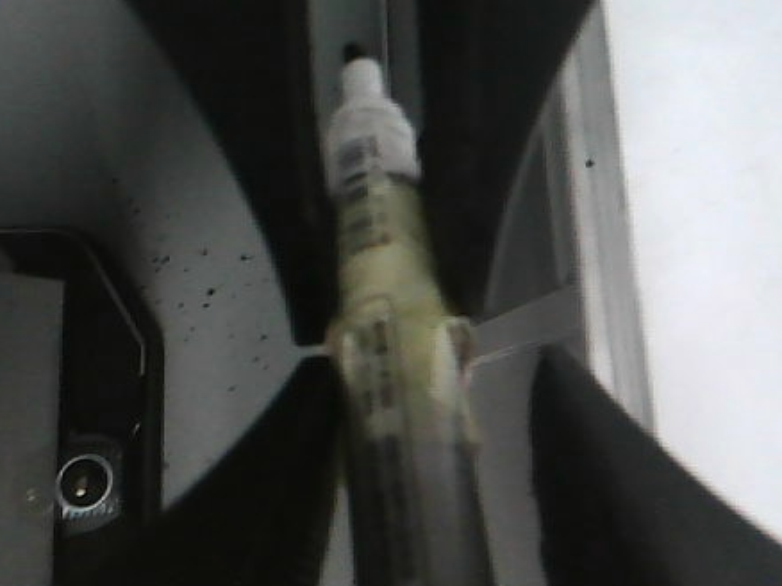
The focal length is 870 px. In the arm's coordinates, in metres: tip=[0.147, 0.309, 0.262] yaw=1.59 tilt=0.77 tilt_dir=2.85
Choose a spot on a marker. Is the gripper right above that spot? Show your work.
Marker: pixel (379, 234)
Spot straight below the gripper: (453, 417)
Gap right in the image: about -0.012 m
Gap up in the image: about 0.021 m
Image right, in the arm's axes = (cos(yaw), sin(yaw)) = (cos(1.59), sin(1.59)) = (-0.019, 1.000)
Image up, in the arm's axes = (-sin(yaw), cos(yaw)) = (-1.000, -0.019)
Move = gap right * image right + gap up * image up = -0.012 * (-0.019, 1.000) + 0.021 * (-1.000, -0.019) = (-0.021, -0.012) m
Target = tip + move = (0.147, 0.309) + (-0.021, -0.012) = (0.126, 0.297) m
Distance to move = sqrt((-0.021)^2 + (-0.012)^2) = 0.024 m
Lined up (within 0.02 m)? 0.024 >= 0.02, so no
